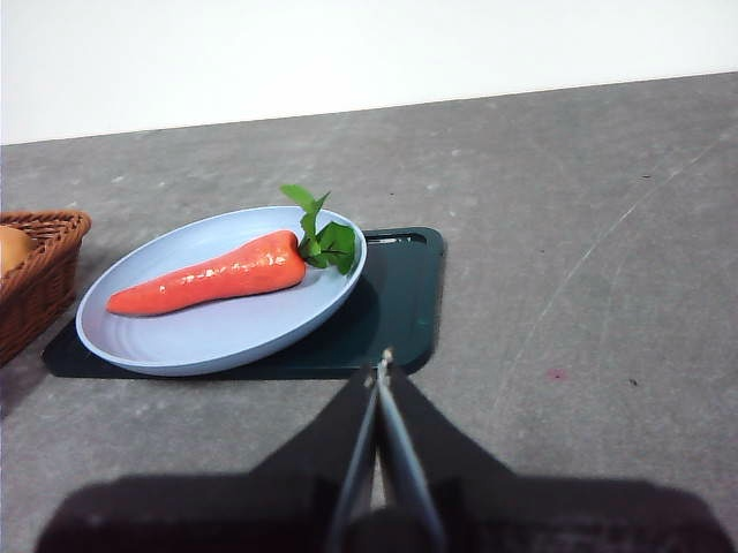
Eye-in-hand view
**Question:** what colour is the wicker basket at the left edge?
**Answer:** the basket is brown.

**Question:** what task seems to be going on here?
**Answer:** moving a toy carrot onto or off a plate

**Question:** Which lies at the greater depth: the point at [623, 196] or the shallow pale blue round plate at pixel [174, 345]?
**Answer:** It would be the point at [623, 196].

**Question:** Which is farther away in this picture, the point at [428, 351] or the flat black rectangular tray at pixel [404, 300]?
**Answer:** The more distant is the flat black rectangular tray at pixel [404, 300].

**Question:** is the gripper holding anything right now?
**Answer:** no, the gripper isn't holding anything.

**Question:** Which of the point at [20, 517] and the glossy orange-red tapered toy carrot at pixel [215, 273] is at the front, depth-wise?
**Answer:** The point at [20, 517], I think.

